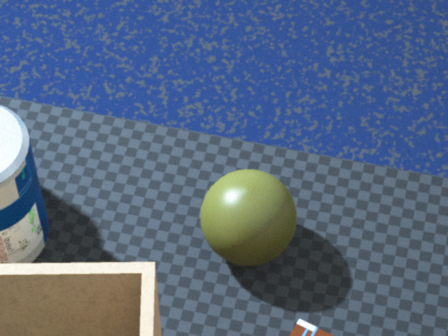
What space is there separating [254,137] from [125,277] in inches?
50.04

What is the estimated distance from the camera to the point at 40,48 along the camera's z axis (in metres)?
1.988

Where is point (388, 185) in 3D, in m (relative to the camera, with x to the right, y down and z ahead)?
(0.122, 0.013, 0.847)

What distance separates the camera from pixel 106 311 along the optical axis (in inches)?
25.05

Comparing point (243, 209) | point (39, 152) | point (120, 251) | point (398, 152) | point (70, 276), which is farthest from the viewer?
point (398, 152)

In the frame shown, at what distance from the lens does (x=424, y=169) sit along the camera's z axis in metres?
1.831

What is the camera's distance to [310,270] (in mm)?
803

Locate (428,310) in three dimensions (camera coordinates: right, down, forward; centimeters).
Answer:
(14.1, 9.8, 78.4)

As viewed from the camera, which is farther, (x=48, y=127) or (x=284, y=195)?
(x=48, y=127)

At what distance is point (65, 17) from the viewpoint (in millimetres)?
2033

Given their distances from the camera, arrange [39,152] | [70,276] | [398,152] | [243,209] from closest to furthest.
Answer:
[70,276] → [243,209] → [39,152] → [398,152]

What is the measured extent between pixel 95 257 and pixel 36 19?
1286 mm

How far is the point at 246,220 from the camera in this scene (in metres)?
0.757

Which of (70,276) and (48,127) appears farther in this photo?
(48,127)

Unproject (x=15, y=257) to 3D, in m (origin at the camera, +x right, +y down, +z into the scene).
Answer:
(-0.143, 0.061, 0.784)

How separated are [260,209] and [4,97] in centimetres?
25.6

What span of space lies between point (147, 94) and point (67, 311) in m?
1.305

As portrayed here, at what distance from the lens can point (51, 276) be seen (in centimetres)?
60.6

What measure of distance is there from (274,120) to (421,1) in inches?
15.17

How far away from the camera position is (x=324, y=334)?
2.434 ft

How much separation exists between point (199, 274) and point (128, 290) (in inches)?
7.37

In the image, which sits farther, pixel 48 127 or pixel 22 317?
pixel 48 127

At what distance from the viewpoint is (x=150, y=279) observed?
0.601 meters
